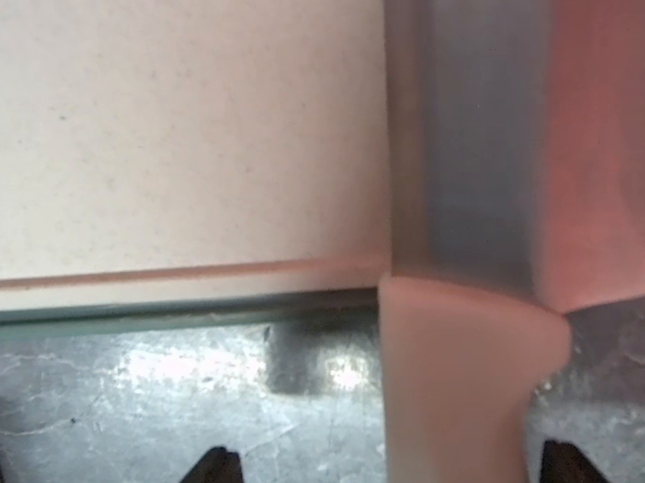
Depth reading at the spot at (606, 68), in inches? Reply in plain English.
It's about 3.2 inches away.
Now determine: the spot at (338, 40) or the spot at (35, 256), which is farther from the camera? Reply in plain English.
The spot at (35, 256), it's more distant.
Which one is more distant from the lens: the spot at (598, 214) or the spot at (343, 425)? Reply in plain English.
That's the spot at (343, 425).
Could you estimate how far the spot at (264, 263) is from the camera, in inches? Reply in plain English.
Depth: 4.1 inches.
What's the depth to the spot at (375, 183), in inches? Reply in plain English.
It's about 3.8 inches away.
